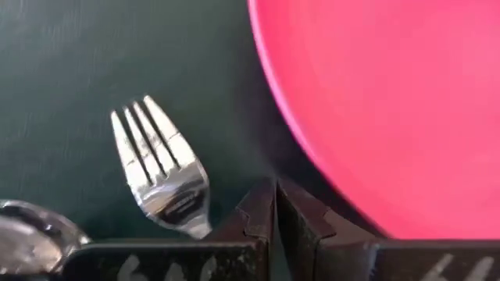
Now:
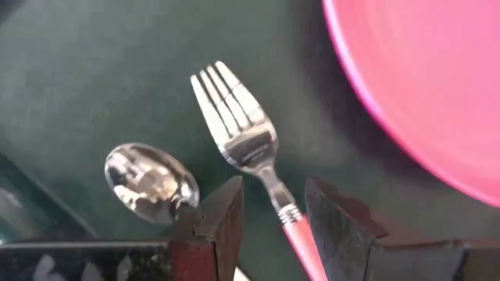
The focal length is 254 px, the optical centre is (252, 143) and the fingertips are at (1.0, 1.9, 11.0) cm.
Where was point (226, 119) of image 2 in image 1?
[149, 166]
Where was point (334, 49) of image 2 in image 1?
[271, 96]
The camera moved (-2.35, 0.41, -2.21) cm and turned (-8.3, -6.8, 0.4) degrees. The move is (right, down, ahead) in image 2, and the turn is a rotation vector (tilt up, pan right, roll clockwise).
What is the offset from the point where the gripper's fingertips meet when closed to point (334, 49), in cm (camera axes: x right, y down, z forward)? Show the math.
In image 1: (271, 96)
Lens distortion: small
Without the rotation = (271, 96) rotated by (8.3, 6.8, -0.4) degrees = (303, 55)
Disparity in x = 303 - 334 = -31 px
Pixels from centre = 303 - 252 = 51 px
Depth = (focal length * move right - pixels from centre * move ahead) / disparity = (254 * (-2.35) - 51 * (-2.21)) / (-31) = (-596.9 - (-112.71)) / (-31) = -484.19 / (-31) = 15.6 cm
Right of the camera = (x - centre x) * depth / focal length = (334 - 252) * 15.6 / 254 = 5.0 cm
Down from the camera = (y - centre y) * depth / focal length = (49 - 143) * 15.6 / 254 = -5.8 cm
From the fingertips = (right, down, depth) - fingertips = (5.0, -5.8, 15.6) - (1.0, 1.9, 11.0) = (4.0, -7.7, 4.6) cm
Would the fingertips close on that exact spot? no
